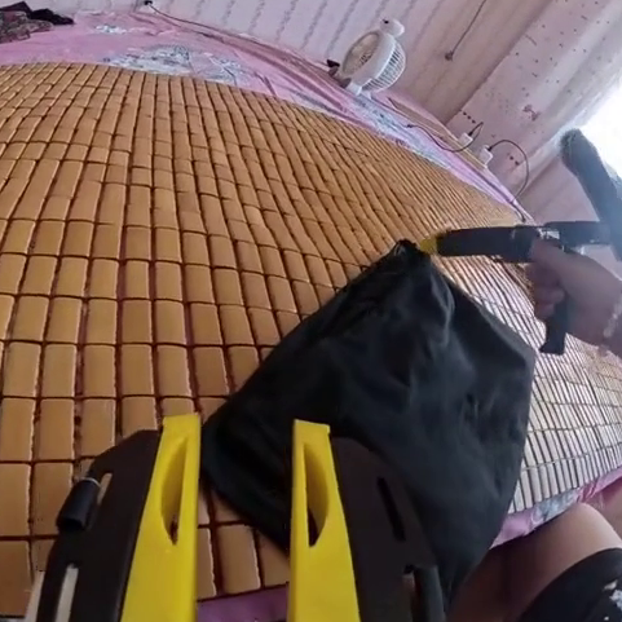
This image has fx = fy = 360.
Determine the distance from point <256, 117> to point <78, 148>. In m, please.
Approximately 0.361 m.
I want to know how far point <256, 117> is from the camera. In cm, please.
63.7 cm.
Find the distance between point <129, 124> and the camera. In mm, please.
I'd estimate 442 mm.
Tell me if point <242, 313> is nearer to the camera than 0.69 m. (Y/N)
Y
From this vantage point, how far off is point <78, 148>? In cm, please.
Approximately 35.7 cm.
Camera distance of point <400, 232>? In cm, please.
Roughly 55.0 cm from the viewpoint.
